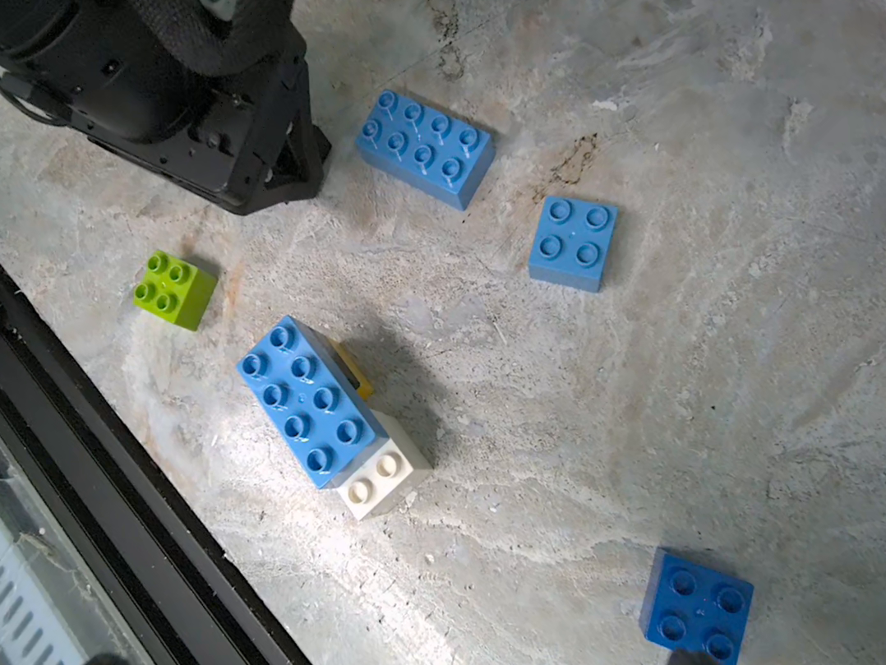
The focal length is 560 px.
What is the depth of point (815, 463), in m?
0.221
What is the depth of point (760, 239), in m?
0.236
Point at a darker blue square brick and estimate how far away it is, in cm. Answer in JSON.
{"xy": [697, 611], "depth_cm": 21.0}
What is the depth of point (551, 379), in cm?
25.2
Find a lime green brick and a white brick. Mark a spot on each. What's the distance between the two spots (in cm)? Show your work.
Lime green brick: at (176, 288), depth ≈ 29.2 cm
White brick: at (377, 482), depth ≈ 23.0 cm
Gap across the image ≈ 13.5 cm
Depth gap = 29.2 - 23.0 = 6.2 cm
Straight-line distance = √(gap across the image² + depth gap²) = √(13.5² + 6.2²) = 14.9 cm
